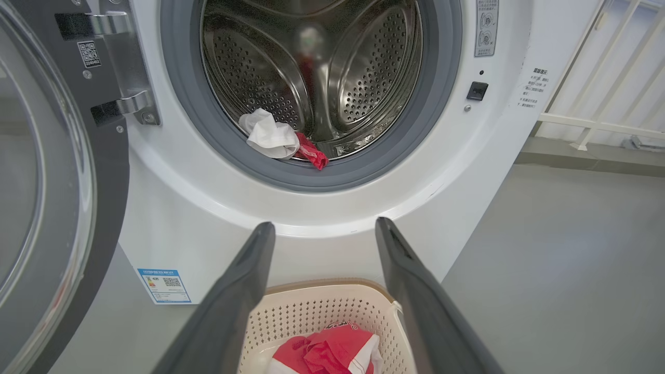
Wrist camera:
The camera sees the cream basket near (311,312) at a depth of 44.1 cm.
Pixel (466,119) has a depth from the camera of 32.1 cm.
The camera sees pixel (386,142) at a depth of 35.2 cm.
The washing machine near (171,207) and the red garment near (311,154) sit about 20.4 cm from each other.
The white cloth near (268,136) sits 36.8 cm from the camera.
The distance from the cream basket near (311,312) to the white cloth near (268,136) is 30.8 cm.
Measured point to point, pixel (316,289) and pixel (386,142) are 26.1 cm apart.
